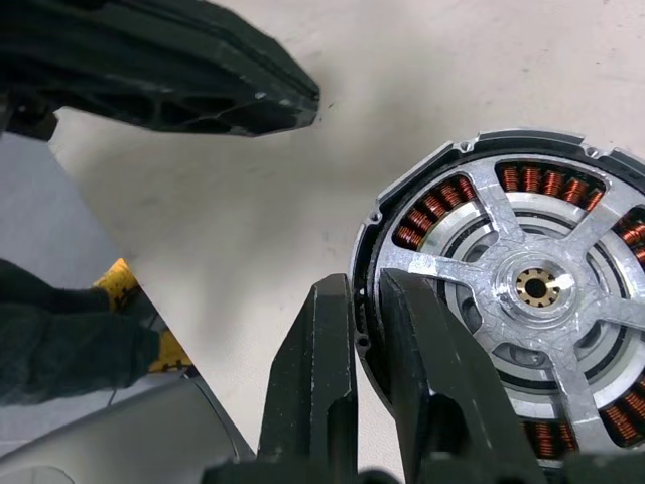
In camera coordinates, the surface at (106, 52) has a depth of 7.8 centimetres.
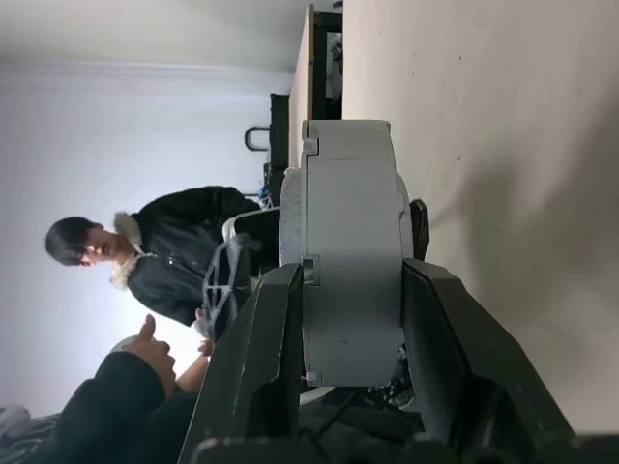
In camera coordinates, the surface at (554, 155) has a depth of 15.6 centimetres.
